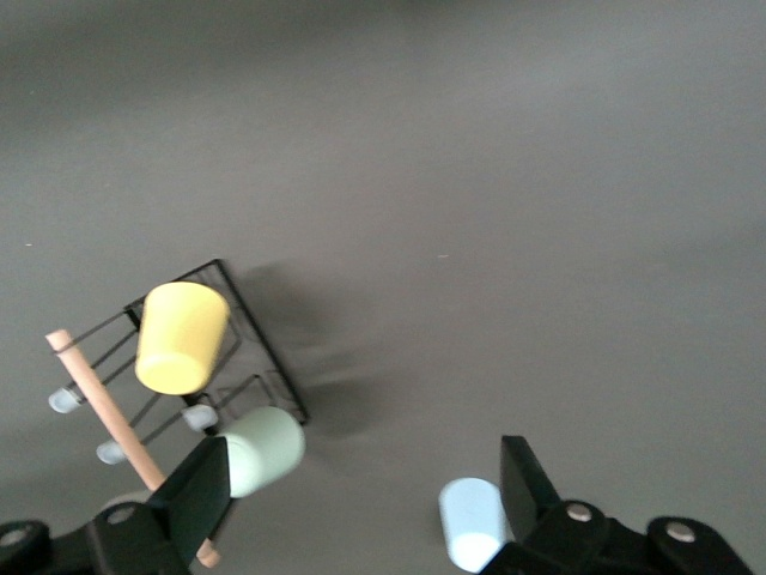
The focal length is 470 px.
Prompt: How long do you think the yellow cup at (184, 318) is in centimetres?
Response: 10.3 centimetres.

Prompt: What would you say the width of the yellow cup at (184, 318) is in centimetres?
Response: 6.8 centimetres.

